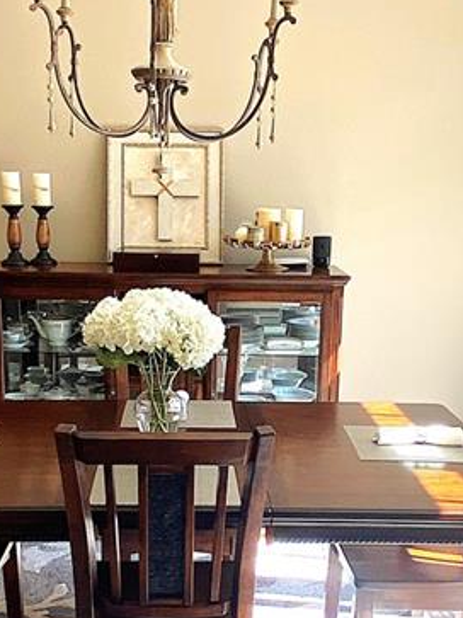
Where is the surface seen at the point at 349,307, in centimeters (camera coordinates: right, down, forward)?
(52, 0, 391)

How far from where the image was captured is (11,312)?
11.5 feet

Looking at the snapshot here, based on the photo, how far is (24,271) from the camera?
343 cm

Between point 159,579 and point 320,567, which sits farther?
point 320,567

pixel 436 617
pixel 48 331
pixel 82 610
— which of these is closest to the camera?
pixel 82 610

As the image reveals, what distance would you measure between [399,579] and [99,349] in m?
0.94

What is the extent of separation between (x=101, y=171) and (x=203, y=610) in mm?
2365

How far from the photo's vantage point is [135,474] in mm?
2084

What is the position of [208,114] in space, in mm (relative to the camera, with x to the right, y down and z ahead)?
(-102, -820, 3810)

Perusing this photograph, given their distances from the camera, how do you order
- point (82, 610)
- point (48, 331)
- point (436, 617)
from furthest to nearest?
point (48, 331) > point (436, 617) > point (82, 610)

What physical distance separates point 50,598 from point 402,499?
1.51 m

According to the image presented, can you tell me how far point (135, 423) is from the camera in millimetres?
2426

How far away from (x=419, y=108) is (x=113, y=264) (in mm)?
1465

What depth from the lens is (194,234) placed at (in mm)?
3769

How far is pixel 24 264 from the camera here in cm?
353

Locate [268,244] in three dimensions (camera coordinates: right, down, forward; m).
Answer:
(0.14, -0.25, 3.50)

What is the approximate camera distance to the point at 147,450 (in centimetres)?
163

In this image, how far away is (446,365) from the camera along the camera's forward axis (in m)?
3.95

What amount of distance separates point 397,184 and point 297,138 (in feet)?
1.57

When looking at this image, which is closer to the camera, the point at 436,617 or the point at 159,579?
the point at 159,579

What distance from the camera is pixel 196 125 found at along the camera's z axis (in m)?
3.81

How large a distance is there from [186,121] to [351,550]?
2.14m

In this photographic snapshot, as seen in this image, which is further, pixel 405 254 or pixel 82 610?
pixel 405 254
